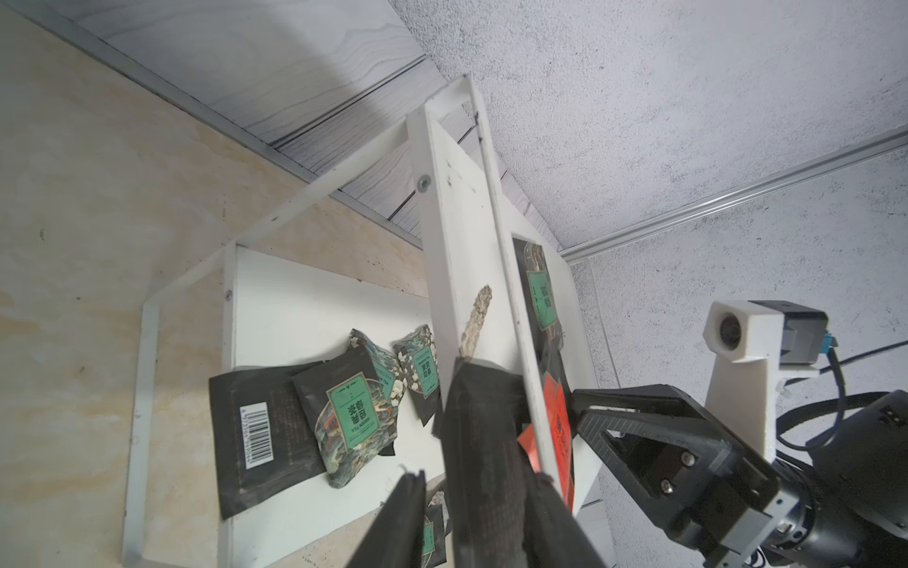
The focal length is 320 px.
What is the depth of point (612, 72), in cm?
43.7
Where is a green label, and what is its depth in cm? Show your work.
Location: (351, 399)
Endpoints: (344, 381), (365, 438)
Size in pixels = √((365 − 344)² + (438 − 381)²) = 61 px
Physical size ≈ 4.8 cm
Depth = focal length × physical size ÷ size in pixels = 320 × 4.8 ÷ 61 = 25.2 cm
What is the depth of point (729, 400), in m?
0.202
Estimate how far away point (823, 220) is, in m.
0.658
